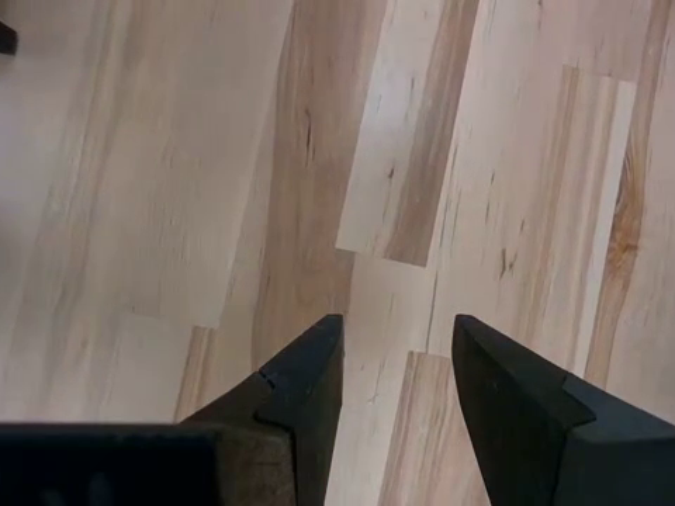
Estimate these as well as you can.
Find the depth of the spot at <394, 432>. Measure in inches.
Approximately 8.4in.

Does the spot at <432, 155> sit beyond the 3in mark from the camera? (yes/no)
Yes.

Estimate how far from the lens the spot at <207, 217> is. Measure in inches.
Approximately 8.4in.

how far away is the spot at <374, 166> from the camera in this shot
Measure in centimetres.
Approximately 21.7cm.

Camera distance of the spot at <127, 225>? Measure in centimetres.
Approximately 21.3cm.

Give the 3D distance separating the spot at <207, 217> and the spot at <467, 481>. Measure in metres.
Approximately 0.175m.

